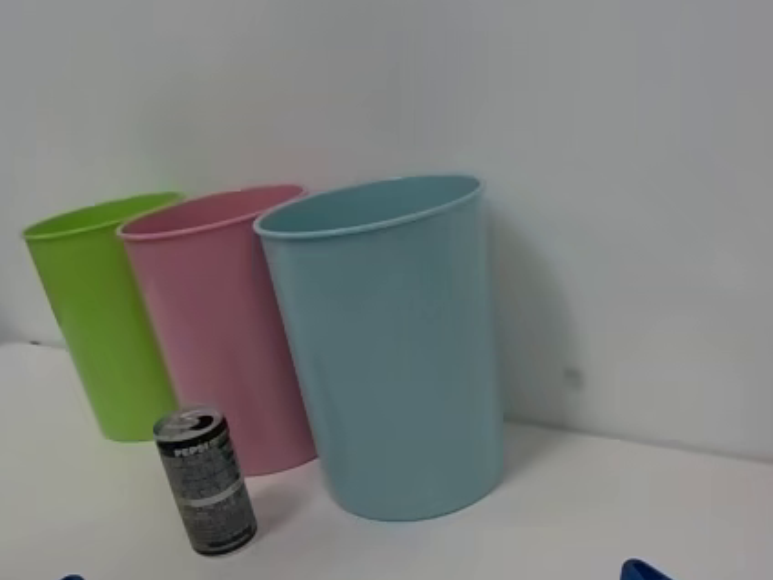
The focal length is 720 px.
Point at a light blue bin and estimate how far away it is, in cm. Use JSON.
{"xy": [389, 321], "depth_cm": 46.5}
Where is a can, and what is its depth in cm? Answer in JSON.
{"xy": [203, 473], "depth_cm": 50.3}
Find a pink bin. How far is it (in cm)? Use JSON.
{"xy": [206, 290], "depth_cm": 56.0}
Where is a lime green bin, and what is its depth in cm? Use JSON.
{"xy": [88, 281], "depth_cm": 66.2}
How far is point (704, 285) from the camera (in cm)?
49.6
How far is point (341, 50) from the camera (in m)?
0.573
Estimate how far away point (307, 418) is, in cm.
56.7
